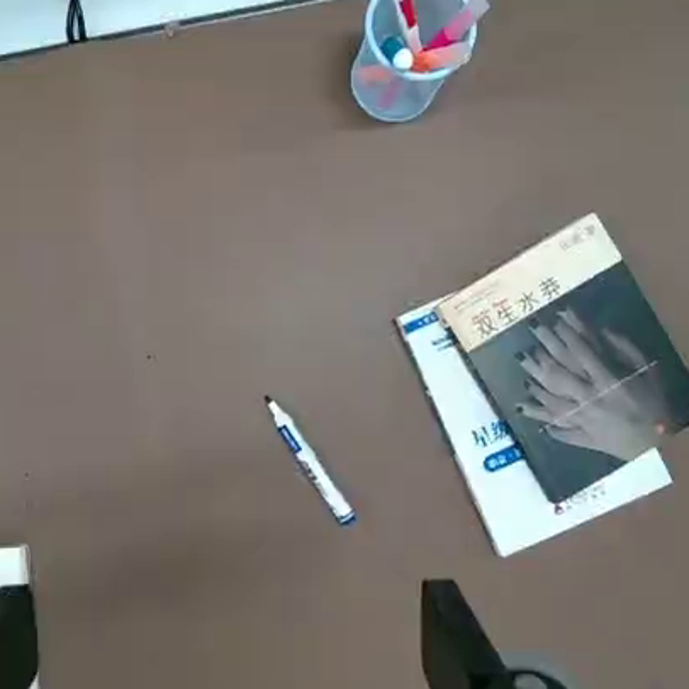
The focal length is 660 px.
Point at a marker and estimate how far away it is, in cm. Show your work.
Position in the image: (308, 460)
Opposite edges: (265, 398), (349, 523)
Apparent size = sqrt((349 - 265)^2 + (523 - 398)^2) = 151 px
Actual size: about 13.8 cm
Depth = focal length * actual size / apparent size = 660 * 13.8 / 151 = 60.3 cm
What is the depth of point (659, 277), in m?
0.62
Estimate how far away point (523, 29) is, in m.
0.63
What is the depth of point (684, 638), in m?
0.60
